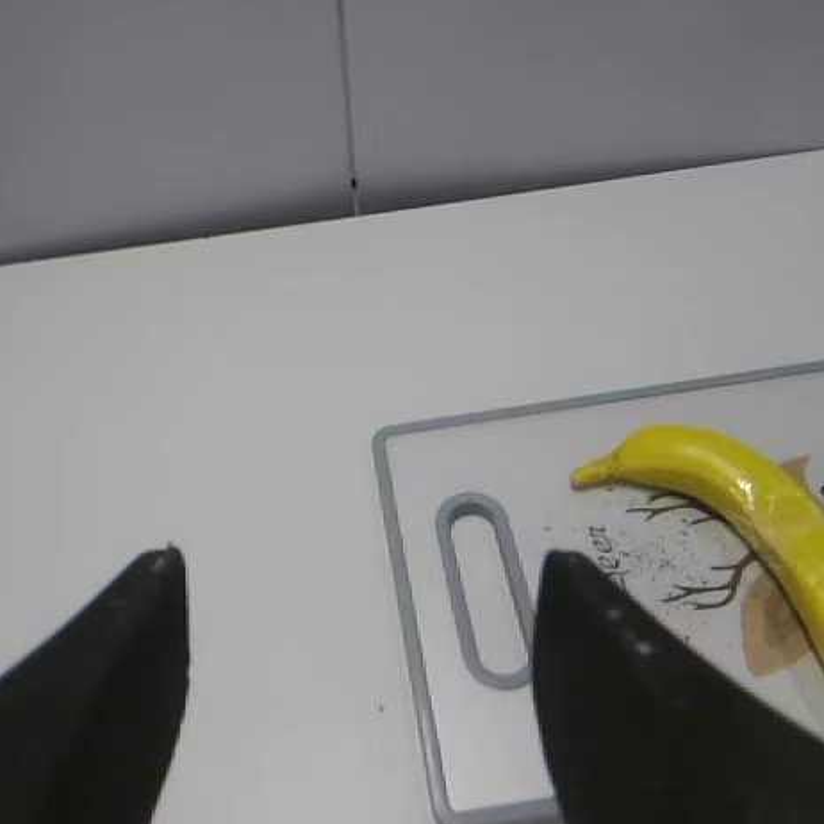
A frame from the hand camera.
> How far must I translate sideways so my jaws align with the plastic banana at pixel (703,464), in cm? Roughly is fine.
right: 18
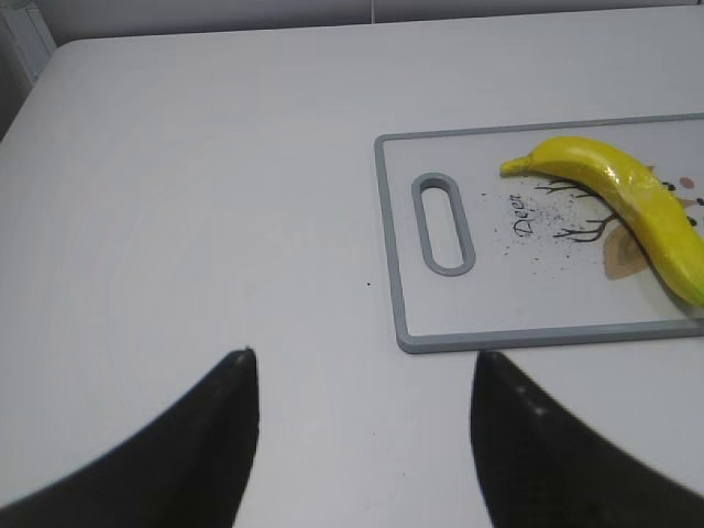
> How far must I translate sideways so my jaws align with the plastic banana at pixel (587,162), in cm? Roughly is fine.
right: 18
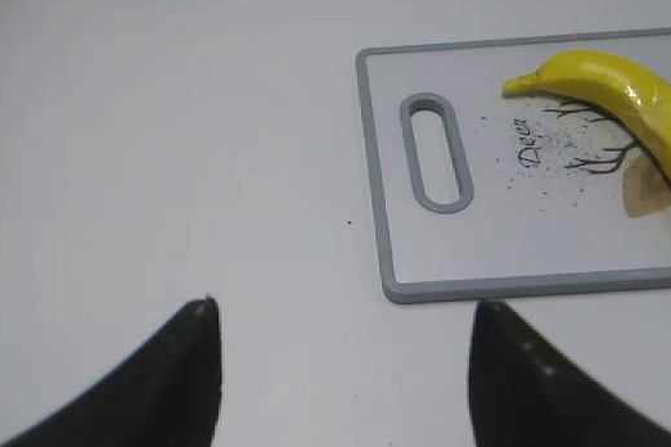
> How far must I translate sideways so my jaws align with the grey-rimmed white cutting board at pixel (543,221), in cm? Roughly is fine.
right: 13
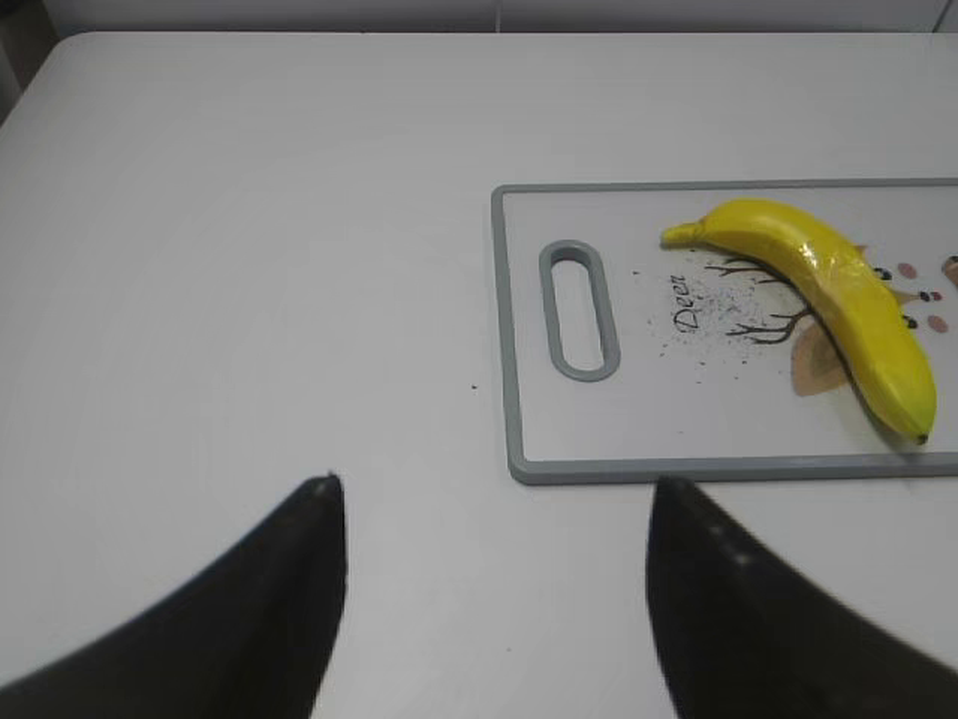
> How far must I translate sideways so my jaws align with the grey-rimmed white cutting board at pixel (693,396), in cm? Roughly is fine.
right: 11
